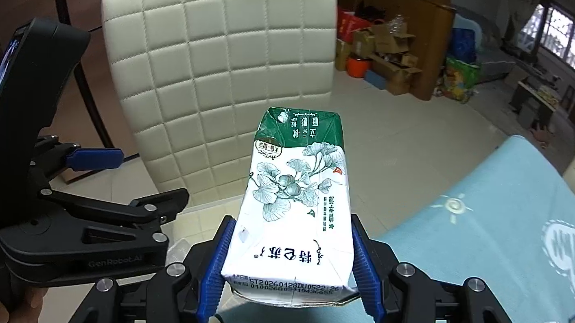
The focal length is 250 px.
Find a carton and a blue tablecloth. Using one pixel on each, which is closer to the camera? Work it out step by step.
Carton: pixel (296, 203), depth ≈ 11.2 cm
Blue tablecloth: pixel (493, 227), depth ≈ 19.5 cm
Depths: 11.2 < 19.5
Closer to the camera: carton
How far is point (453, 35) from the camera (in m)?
1.822
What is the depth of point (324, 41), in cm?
40.5
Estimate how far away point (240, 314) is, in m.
0.151
